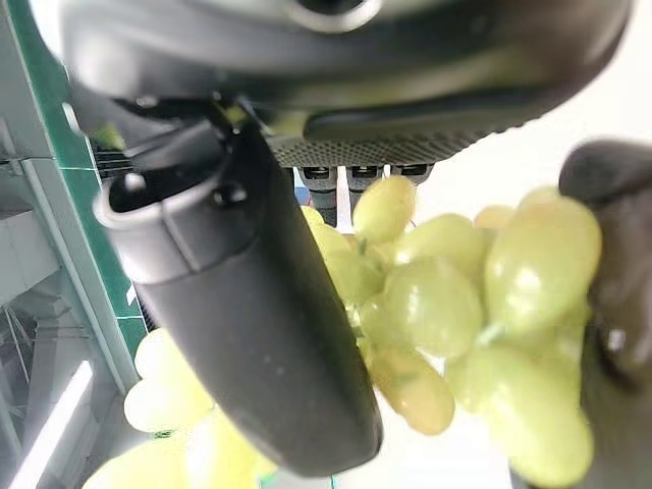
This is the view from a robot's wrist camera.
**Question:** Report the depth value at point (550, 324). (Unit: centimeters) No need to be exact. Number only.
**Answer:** 8

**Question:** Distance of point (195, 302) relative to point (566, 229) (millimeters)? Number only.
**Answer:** 83

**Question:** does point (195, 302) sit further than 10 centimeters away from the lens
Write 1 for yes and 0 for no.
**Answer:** 0

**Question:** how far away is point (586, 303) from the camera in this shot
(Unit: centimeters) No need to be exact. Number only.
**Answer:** 7

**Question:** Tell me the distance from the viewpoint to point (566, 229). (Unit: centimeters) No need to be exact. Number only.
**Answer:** 7

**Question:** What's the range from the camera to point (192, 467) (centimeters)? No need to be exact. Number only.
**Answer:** 8

